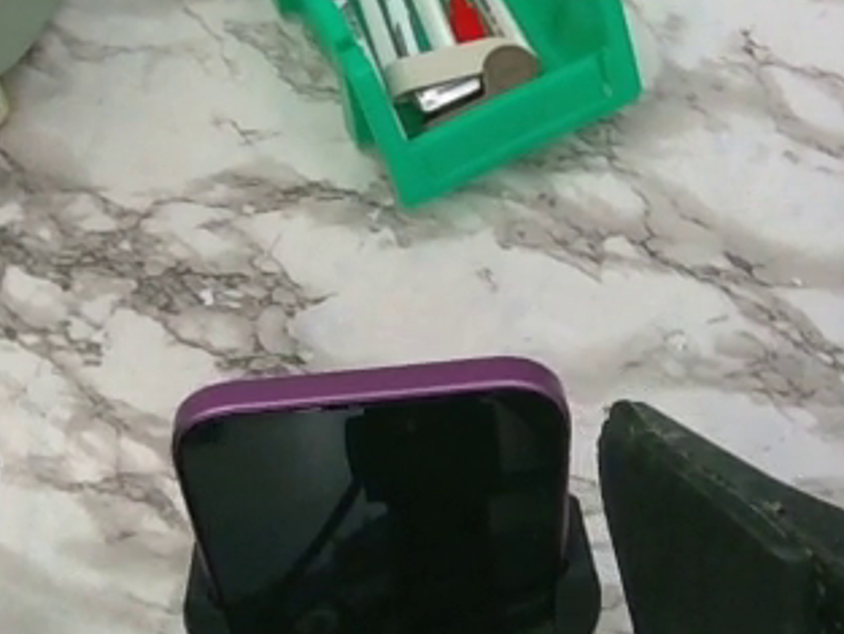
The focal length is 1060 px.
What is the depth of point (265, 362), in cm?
47.1
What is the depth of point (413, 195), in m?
0.460
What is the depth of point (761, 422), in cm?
43.7
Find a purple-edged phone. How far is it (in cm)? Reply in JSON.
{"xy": [378, 513], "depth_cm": 19.5}
